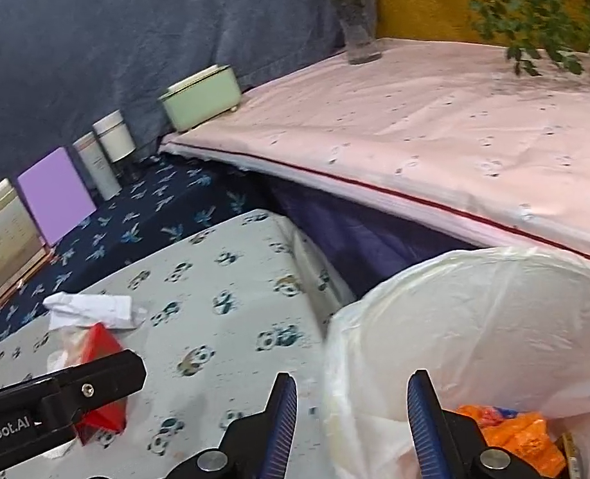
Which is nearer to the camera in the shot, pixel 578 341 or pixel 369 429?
pixel 369 429

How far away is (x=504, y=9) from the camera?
48.6 centimetres

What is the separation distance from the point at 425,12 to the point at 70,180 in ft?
3.484

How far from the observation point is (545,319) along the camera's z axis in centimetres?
28.7

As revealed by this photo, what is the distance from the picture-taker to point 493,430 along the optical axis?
301mm

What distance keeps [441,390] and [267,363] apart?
18.0 centimetres

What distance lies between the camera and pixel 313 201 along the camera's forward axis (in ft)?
2.712

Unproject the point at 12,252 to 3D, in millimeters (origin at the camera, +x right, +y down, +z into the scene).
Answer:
(-760, 5, 871)

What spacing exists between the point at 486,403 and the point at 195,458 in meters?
0.383

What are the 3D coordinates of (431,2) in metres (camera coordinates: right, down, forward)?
(0.344, -0.670, 0.916)

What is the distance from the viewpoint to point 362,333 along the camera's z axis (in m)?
0.271

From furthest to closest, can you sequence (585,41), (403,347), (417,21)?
(417,21)
(585,41)
(403,347)

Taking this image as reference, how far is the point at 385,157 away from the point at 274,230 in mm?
155

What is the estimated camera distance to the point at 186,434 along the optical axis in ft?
0.867

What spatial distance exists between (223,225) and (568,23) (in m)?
0.579

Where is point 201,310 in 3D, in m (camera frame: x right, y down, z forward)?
(-0.094, 0.069, 0.388)

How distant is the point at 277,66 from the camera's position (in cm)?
114.8

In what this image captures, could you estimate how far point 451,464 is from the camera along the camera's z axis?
0.226 ft

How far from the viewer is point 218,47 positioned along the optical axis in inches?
40.77

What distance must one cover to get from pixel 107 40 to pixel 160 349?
90.5 cm

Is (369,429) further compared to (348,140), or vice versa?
(348,140)

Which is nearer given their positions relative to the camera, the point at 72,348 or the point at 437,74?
the point at 72,348

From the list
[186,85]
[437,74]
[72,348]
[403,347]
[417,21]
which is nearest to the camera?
[403,347]
